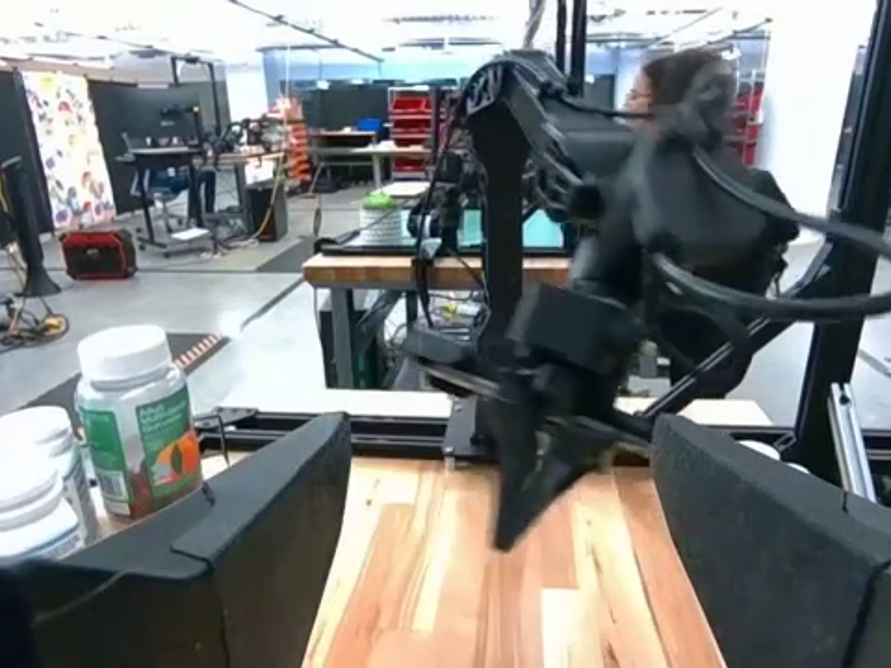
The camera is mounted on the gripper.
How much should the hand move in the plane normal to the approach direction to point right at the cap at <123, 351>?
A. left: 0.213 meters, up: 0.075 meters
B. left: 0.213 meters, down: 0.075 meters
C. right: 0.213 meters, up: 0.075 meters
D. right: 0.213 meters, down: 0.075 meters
B
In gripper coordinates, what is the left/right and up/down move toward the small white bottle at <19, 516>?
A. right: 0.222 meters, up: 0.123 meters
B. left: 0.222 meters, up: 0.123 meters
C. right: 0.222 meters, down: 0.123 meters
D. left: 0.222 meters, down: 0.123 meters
D
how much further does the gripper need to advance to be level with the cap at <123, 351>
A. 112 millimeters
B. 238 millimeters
B
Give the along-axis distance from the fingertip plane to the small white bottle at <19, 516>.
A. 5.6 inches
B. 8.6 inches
A
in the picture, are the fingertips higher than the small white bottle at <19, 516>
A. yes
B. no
A
